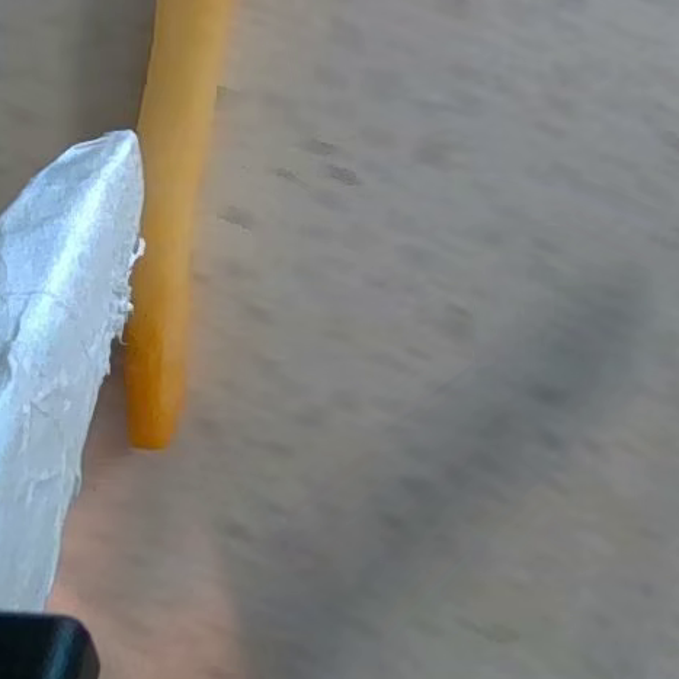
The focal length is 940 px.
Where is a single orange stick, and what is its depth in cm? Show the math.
Pixel: (189, 77)
Edges: (143, 95), (215, 107)
Size in pixels = √((215 − 143)² + (107 − 95)²) = 73 px
Physical size ≈ 1.0 cm
Depth = focal length × physical size ÷ size in pixels = 940 × 1.0 ÷ 73 = 12.9 cm
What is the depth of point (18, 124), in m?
0.135
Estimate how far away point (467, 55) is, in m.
0.134
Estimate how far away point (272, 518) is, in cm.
15.3
